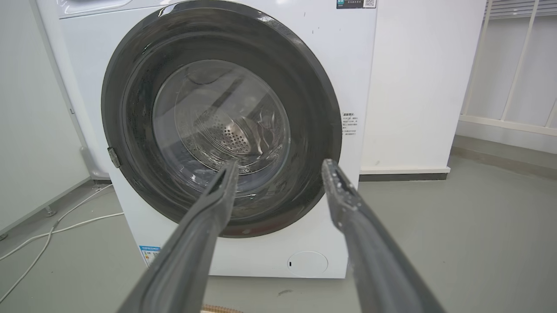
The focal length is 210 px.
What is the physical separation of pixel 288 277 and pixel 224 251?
0.216 metres

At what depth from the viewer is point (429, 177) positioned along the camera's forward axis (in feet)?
3.716

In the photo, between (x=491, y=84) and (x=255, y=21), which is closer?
(x=255, y=21)

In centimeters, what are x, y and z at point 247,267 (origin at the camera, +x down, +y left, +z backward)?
(34.3, 8.8, -64.5)

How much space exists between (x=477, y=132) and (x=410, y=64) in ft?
3.134

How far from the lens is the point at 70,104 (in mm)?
1117

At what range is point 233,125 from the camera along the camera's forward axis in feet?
1.643

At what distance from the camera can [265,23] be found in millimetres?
336

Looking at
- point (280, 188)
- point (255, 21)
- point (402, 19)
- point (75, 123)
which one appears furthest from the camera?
point (75, 123)

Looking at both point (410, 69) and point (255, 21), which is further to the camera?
point (410, 69)

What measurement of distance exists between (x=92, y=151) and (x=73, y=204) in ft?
1.018

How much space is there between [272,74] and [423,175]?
1113mm

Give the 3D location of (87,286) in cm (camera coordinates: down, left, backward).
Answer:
(44.2, 62.8, -68.0)

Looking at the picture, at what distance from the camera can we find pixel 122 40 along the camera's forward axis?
38.6 cm

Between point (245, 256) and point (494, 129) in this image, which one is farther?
point (494, 129)

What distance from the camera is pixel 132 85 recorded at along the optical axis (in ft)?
1.376

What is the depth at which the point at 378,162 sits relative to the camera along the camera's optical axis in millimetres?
1106

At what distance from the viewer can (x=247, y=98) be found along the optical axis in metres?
0.462

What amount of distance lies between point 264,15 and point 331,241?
1.783 ft

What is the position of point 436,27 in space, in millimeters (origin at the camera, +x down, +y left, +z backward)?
(-515, -650, -839)

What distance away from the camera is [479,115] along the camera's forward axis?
4.422ft

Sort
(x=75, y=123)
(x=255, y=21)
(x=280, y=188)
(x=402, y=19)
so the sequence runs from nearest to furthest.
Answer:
(x=255, y=21) < (x=280, y=188) < (x=402, y=19) < (x=75, y=123)

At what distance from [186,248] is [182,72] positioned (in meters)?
0.438
